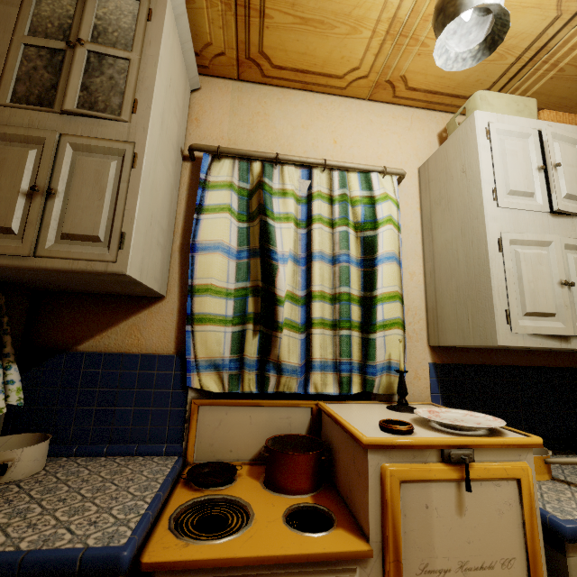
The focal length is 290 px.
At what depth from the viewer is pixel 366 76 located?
5.68ft

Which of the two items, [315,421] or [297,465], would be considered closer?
[297,465]

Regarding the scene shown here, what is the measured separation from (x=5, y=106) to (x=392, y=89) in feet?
6.37

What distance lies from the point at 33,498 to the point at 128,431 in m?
0.41

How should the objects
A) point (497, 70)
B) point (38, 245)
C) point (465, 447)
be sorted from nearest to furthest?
point (465, 447), point (38, 245), point (497, 70)

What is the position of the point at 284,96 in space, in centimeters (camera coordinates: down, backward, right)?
(-121, -182, -3)

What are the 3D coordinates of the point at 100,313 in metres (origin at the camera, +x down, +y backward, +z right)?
(0.12, -1.43, -0.93)

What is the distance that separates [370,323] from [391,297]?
0.18 metres

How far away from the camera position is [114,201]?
3.48 ft

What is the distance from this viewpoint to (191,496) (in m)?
1.05

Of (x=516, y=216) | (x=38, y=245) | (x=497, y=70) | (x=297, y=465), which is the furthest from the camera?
(x=497, y=70)

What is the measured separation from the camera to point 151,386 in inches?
54.2

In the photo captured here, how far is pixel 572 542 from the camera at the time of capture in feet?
2.89

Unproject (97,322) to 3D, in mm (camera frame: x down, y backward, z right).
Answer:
(167, -1424, -941)

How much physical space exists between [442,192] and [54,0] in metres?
1.96

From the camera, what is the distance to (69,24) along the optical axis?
1.16 meters

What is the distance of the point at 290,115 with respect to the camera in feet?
5.90

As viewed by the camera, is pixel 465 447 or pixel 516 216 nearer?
pixel 465 447

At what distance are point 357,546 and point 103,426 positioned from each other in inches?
45.7

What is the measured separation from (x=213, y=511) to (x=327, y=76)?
2.23 m

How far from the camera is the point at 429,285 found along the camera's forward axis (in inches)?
65.4

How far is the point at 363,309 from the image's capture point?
1569mm

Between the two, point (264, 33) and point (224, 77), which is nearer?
point (264, 33)
